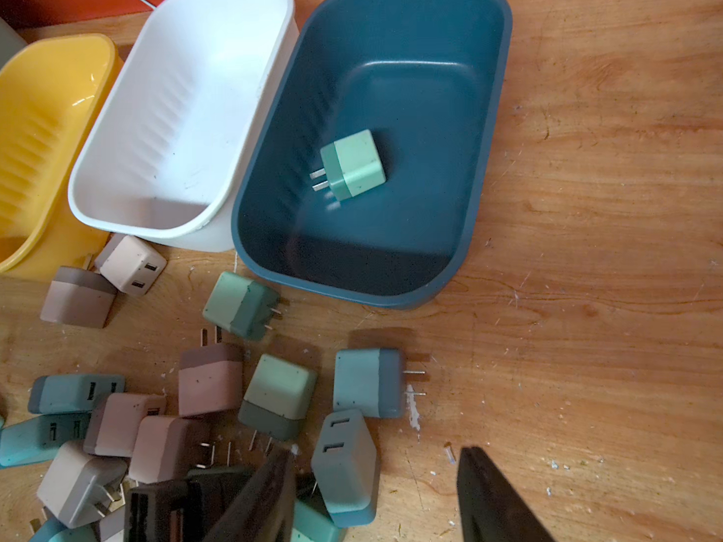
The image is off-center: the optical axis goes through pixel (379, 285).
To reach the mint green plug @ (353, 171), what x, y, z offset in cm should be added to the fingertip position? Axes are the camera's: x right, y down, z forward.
-1.7, -13.0, 17.2
